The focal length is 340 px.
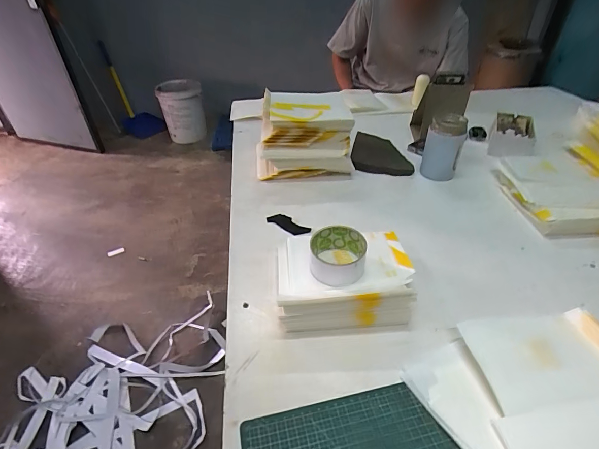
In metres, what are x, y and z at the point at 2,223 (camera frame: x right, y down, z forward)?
(-1.855, -0.005, 2.135)

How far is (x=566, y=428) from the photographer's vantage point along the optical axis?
13.82 inches

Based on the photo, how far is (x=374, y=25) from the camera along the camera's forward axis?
1.14 m

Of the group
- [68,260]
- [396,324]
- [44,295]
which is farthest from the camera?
[68,260]

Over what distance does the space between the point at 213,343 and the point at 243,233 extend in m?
0.73

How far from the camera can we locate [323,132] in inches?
28.95

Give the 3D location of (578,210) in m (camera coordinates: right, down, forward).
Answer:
(0.528, -0.027, 0.646)

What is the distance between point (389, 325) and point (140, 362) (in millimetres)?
1017

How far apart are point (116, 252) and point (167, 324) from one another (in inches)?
25.25

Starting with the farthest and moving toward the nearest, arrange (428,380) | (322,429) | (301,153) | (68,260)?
(68,260)
(301,153)
(428,380)
(322,429)

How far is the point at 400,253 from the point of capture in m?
0.53

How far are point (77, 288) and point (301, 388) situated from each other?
4.940 ft

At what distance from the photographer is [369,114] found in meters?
1.17

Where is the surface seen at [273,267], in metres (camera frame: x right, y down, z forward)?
(-0.042, 0.070, 0.555)

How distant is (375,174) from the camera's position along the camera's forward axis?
2.704 ft

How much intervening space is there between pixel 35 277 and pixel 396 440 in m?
1.90

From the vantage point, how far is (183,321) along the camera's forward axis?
4.346 ft

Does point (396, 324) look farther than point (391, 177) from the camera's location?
No

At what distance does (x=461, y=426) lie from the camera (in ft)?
1.20

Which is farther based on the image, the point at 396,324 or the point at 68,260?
the point at 68,260

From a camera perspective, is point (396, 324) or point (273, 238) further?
point (273, 238)

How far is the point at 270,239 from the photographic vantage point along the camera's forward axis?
0.63 meters

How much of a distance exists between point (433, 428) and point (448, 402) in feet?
0.12
